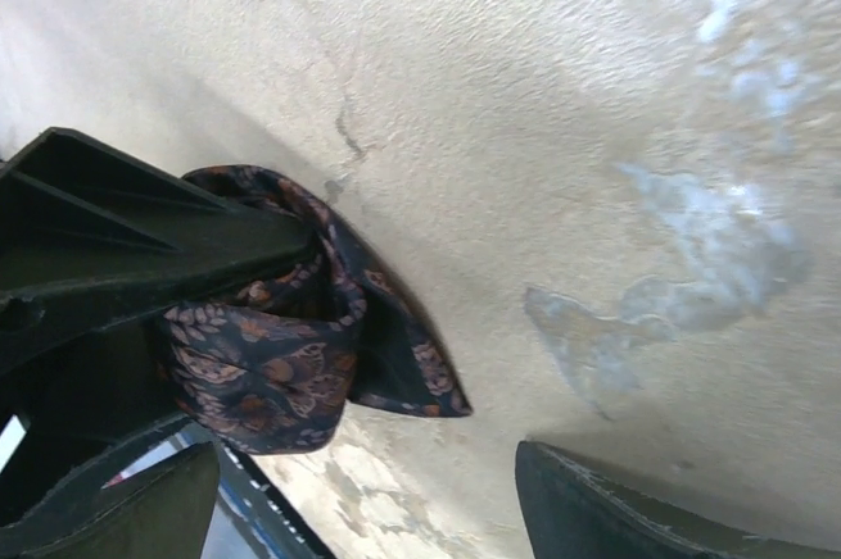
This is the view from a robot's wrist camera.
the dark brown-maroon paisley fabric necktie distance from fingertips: 3.3 cm
